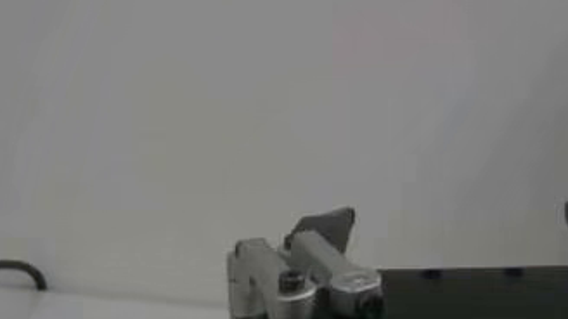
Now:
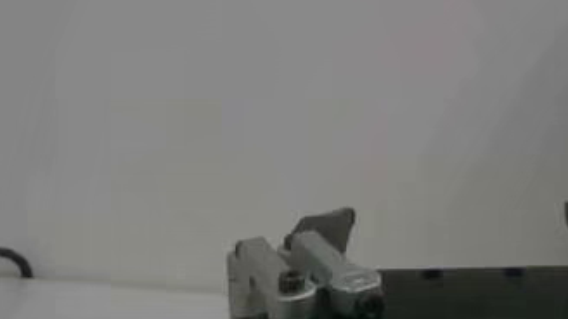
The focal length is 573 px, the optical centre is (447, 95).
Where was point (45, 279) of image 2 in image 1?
[59, 292]
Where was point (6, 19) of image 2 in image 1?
[27, 47]
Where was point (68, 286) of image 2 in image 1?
[77, 298]
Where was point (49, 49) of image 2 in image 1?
[66, 74]
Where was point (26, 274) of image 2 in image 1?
[41, 287]
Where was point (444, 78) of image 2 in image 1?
[439, 102]
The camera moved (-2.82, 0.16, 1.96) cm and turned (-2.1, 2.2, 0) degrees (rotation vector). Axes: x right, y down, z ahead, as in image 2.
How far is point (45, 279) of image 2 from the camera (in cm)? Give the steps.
In image 1: (59, 292)
Lens distortion: too large to triangulate
Estimated depth ≈ 46.8 cm
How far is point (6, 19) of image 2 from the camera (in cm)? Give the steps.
In image 1: (27, 47)
Lens distortion: too large to triangulate
Estimated depth ≈ 47.4 cm
